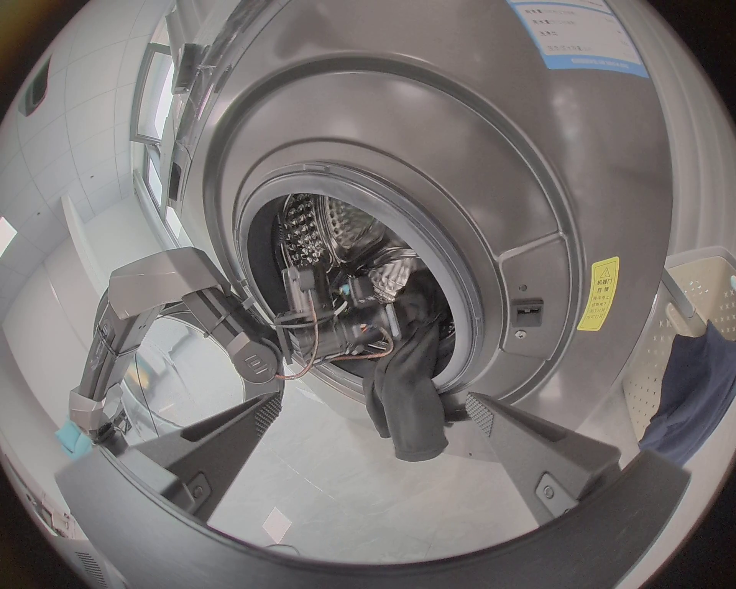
From where the picture was taken, the surface at (346, 389) is about 38 centimeters away.
Of the two, the surface at (498, 343) and the surface at (471, 224), the farther is the surface at (498, 343).
From the viewpoint of this photo, the surface at (420, 149) is 9 centimeters away.
